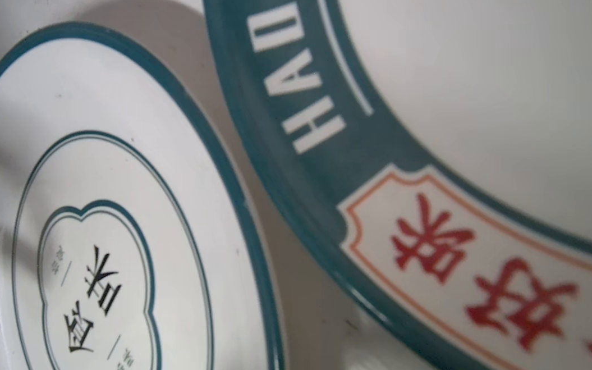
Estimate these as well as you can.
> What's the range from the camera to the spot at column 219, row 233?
The depth of the spot at column 219, row 233 is 95 mm.
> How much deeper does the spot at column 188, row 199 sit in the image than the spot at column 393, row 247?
Taking the spot at column 393, row 247 as the reference, the spot at column 188, row 199 is farther away by 30 mm.
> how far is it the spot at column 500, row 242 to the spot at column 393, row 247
The straight-line distance between the spot at column 500, row 242 and the spot at column 393, row 247 is 17 mm.
